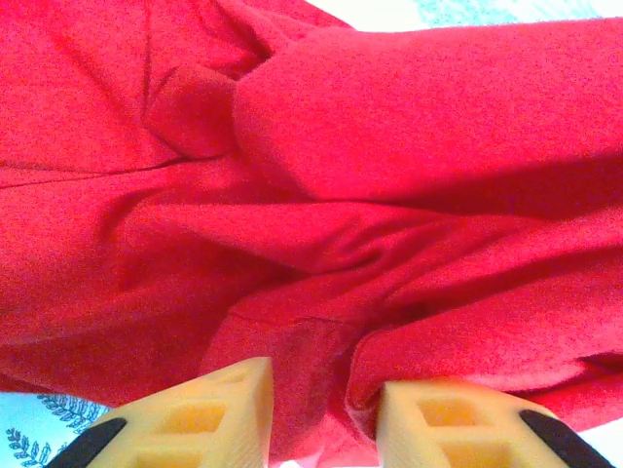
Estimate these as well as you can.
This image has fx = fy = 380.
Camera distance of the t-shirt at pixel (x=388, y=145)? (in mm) 110
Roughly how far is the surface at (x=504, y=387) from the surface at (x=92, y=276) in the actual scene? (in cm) 15.9
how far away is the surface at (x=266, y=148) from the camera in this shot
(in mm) 123
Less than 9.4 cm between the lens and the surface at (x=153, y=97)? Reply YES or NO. NO.
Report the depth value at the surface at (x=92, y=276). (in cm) 16.2
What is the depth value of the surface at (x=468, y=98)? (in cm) 10.0
